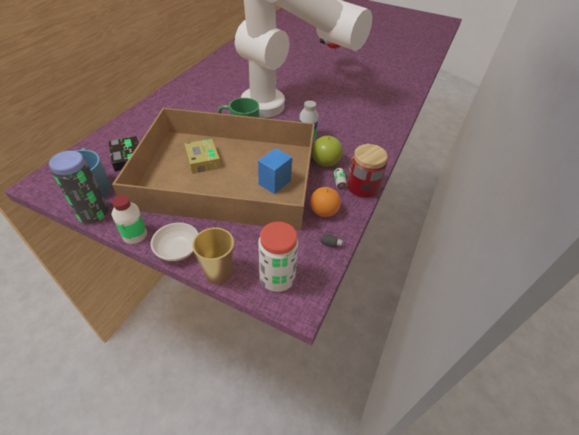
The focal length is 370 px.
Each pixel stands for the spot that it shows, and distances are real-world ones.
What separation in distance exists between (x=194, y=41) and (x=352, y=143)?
744mm

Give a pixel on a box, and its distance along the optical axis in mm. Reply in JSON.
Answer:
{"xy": [202, 156], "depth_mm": 903}

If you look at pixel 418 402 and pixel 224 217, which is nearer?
pixel 418 402

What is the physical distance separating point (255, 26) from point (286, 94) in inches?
11.29

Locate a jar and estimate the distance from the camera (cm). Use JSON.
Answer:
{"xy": [79, 186], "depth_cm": 71.3}

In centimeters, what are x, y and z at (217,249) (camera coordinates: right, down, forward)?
(-13.8, 6.0, 70.6)

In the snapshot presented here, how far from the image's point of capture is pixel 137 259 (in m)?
0.757

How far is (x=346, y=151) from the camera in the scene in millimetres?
998

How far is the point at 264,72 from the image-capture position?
3.312 ft

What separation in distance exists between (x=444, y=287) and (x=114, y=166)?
2.609ft

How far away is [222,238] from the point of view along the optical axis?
0.686 meters

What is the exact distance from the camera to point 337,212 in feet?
2.762

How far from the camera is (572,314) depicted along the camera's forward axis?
5.467 ft

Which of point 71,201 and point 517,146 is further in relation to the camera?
point 71,201

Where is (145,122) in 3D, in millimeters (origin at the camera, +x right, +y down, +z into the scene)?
(-411, -271, 1050)

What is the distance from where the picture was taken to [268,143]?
1.002 metres

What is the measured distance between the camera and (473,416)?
4.469 feet

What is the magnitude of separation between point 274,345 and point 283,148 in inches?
34.69
